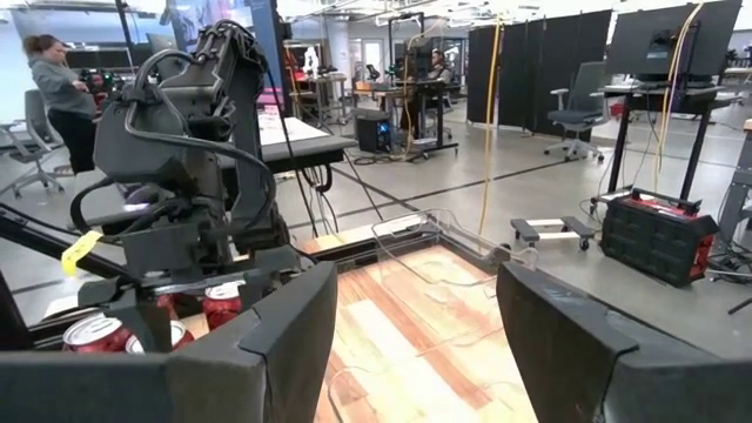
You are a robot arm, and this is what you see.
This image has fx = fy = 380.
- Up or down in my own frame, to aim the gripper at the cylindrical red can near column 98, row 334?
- down
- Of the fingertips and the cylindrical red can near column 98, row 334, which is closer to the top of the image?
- the fingertips
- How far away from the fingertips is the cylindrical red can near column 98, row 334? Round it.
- ~44 centimeters
